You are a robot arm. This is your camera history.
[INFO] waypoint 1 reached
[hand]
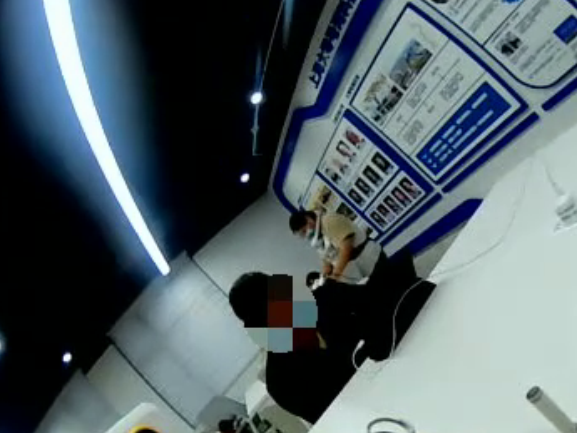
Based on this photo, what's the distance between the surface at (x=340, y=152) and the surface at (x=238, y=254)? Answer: about 2.22 meters
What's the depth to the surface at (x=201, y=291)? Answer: about 4.72 meters
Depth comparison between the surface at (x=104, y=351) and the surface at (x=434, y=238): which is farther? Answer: the surface at (x=104, y=351)
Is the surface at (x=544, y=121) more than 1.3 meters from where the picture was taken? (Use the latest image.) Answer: yes
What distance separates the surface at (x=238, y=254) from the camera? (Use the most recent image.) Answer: about 5.00 meters
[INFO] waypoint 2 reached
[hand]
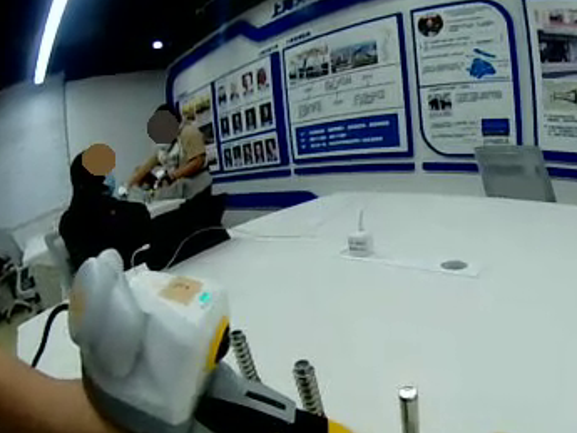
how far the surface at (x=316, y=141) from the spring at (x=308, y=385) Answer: about 2.84 meters
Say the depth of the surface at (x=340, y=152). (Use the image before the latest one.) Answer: about 3.60 meters
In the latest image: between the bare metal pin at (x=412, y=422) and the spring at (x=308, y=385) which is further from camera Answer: the spring
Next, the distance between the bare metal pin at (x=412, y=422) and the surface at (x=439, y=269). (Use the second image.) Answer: about 0.34 meters
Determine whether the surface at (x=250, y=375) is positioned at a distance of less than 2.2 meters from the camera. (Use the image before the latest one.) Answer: no
